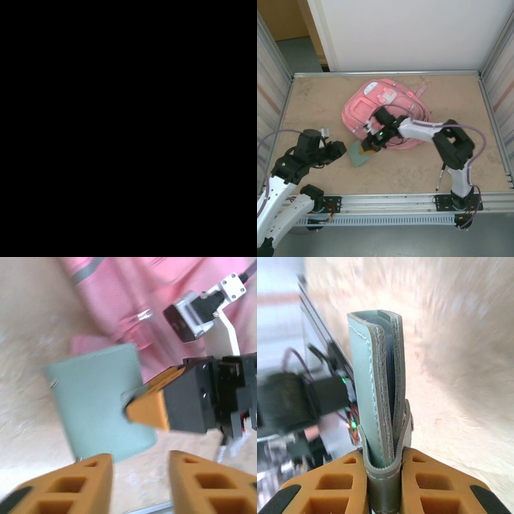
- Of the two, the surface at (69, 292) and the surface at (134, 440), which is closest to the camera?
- The surface at (134, 440)
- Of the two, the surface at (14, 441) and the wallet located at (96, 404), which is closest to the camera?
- The wallet located at (96, 404)
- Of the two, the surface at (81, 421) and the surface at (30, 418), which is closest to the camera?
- The surface at (81, 421)
